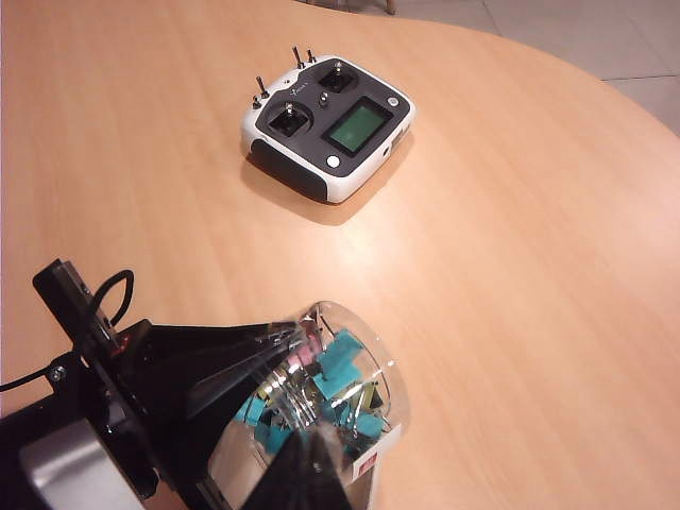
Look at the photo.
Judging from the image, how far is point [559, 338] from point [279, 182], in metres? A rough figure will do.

I get 0.33 m.

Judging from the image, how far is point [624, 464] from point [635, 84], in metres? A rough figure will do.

I get 1.84 m.

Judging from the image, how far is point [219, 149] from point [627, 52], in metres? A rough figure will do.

I get 1.94 m.

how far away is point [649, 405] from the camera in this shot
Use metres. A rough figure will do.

0.41 m or so.

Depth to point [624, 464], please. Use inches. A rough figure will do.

Looks like 15 in.

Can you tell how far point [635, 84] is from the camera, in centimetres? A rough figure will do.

Depth: 181 cm.

